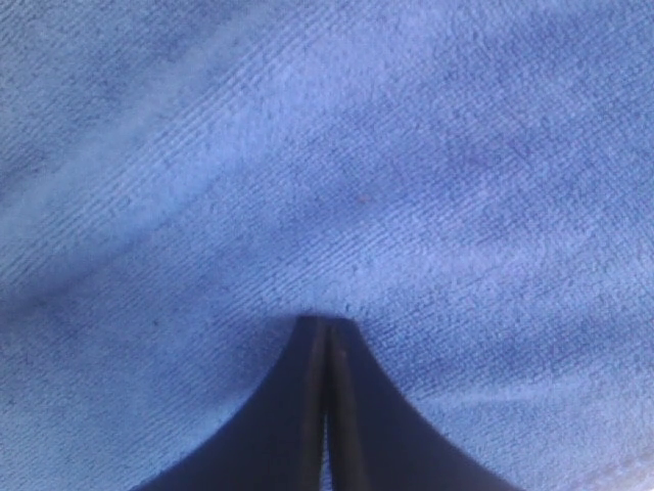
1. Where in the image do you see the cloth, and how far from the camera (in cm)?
(327, 154), 10.6 cm
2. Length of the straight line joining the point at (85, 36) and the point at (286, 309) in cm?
Approximately 7.2 cm
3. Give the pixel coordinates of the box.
Not in frame
